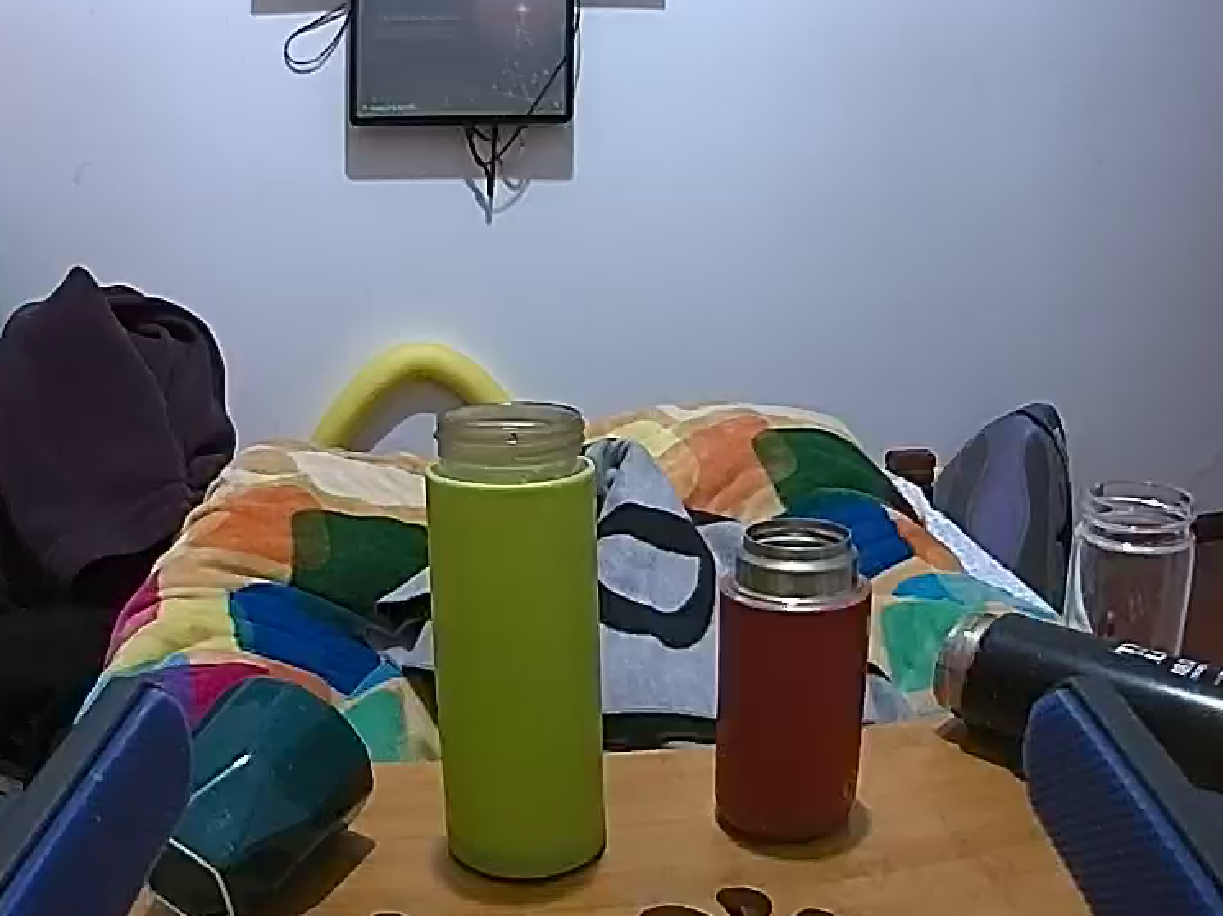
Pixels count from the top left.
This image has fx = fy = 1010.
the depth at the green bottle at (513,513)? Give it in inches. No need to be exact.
It's 13 in away.

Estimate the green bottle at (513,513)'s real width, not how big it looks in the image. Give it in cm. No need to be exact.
Looks like 6 cm.

